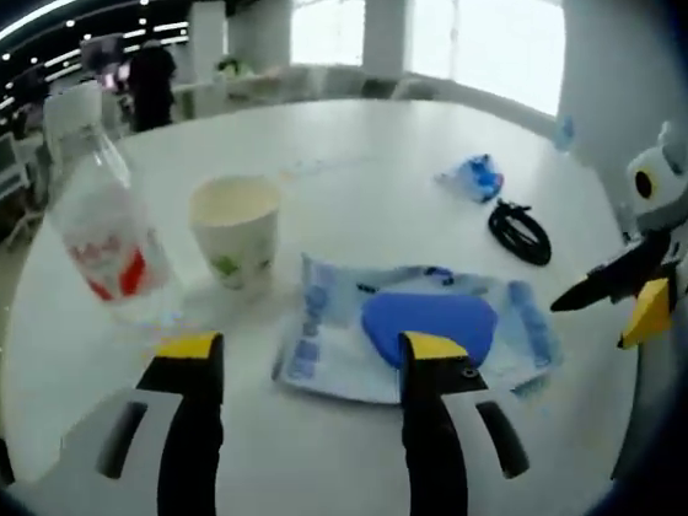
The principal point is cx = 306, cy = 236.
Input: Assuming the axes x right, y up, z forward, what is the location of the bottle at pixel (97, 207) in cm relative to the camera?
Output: (-10.0, 0.9, 9.3)
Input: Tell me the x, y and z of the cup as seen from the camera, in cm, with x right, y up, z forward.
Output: (-5.2, 1.2, 17.4)
